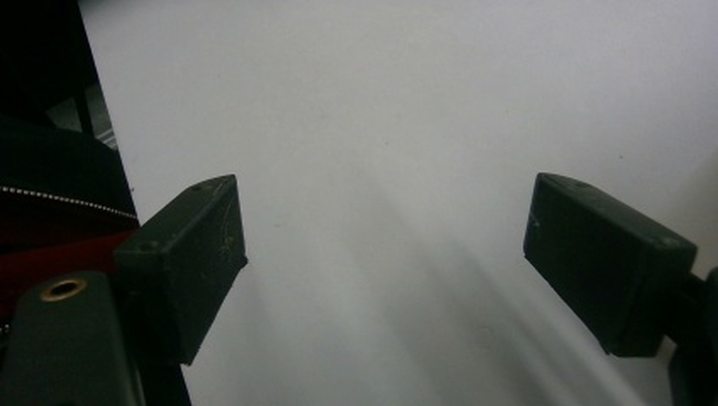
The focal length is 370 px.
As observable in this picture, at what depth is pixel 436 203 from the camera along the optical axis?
0.151m

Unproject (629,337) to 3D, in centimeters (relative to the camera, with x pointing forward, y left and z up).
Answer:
(6.9, -5.2, -2.5)

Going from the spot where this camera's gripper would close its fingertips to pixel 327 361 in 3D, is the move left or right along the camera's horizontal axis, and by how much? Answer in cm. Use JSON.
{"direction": "left", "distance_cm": 2.0}

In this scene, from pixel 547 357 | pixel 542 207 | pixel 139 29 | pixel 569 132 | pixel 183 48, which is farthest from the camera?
pixel 139 29

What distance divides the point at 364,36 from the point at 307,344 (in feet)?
0.554

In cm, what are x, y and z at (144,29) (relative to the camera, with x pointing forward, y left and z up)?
(27.0, 15.8, 12.9)

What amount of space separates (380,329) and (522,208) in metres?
0.071

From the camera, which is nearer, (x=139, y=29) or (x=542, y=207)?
(x=542, y=207)

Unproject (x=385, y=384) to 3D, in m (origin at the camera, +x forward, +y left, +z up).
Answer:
(0.123, -0.009, -0.061)

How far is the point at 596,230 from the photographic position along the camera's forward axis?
7.5 centimetres

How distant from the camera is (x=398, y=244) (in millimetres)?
146

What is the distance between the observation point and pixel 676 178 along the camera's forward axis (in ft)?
0.442

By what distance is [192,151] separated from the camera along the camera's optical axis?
19.7 cm

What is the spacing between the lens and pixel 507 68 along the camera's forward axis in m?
0.177

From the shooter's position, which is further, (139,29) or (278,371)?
(139,29)

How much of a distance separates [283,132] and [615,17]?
0.568 feet

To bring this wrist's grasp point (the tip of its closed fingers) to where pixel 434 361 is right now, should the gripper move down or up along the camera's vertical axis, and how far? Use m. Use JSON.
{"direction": "down", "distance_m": 0.045}

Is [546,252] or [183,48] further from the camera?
[183,48]

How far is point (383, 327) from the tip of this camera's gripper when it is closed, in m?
0.041

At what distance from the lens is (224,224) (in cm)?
9.1

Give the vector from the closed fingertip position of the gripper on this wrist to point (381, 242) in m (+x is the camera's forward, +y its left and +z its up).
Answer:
(0.036, -0.001, -0.007)

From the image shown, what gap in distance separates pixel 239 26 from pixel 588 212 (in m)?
0.243

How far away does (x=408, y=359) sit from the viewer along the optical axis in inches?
4.93

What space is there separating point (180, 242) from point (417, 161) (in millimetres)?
113

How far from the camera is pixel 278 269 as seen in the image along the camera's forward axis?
153mm

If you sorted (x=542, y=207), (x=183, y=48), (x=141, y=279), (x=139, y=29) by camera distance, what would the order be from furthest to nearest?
(x=139, y=29), (x=183, y=48), (x=542, y=207), (x=141, y=279)
